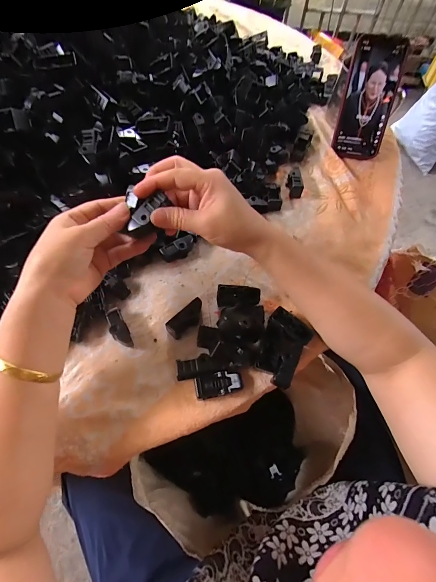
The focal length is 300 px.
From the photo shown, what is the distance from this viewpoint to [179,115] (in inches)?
17.72

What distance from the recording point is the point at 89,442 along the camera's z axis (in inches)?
11.19

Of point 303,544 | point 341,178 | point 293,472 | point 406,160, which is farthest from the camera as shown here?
point 406,160

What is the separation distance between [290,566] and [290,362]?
0.605ft

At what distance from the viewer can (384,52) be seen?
411mm

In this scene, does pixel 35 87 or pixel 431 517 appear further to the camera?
pixel 35 87

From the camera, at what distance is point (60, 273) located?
9.76 inches

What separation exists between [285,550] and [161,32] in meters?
0.693

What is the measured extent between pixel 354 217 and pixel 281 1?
1.544 m

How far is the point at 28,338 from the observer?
0.242 metres

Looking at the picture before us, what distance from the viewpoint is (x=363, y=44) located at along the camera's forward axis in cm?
41.5

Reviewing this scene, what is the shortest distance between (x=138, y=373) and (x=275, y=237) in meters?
0.198

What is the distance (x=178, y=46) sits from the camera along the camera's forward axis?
475 millimetres

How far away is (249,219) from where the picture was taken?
282 mm

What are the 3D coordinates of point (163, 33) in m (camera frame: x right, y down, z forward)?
(-0.084, -0.400, 0.472)

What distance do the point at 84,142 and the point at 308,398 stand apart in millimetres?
506

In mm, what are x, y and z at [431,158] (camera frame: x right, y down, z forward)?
(851, -527, 1210)

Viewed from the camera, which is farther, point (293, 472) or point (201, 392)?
point (293, 472)

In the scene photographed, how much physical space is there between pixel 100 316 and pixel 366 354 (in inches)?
11.40

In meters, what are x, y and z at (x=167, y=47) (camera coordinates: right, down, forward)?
(-0.078, -0.376, 0.469)

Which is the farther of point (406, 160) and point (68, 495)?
point (406, 160)

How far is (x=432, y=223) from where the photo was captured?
49.27 inches

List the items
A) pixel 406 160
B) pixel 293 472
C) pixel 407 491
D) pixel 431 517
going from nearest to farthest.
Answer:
pixel 431 517, pixel 407 491, pixel 293 472, pixel 406 160
